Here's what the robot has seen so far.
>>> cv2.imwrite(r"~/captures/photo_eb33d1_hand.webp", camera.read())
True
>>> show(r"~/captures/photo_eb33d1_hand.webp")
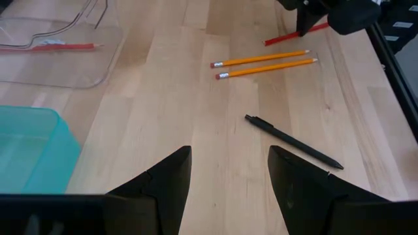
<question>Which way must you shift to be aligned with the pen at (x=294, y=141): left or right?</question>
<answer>The answer is right.</answer>
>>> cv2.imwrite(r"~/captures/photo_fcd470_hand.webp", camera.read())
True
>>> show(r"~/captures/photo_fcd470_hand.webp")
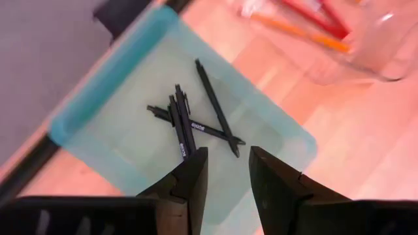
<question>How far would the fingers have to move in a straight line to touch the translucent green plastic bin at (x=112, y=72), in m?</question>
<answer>approx 0.215 metres</answer>
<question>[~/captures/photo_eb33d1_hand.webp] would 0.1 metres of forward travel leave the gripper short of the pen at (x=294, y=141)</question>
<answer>yes</answer>
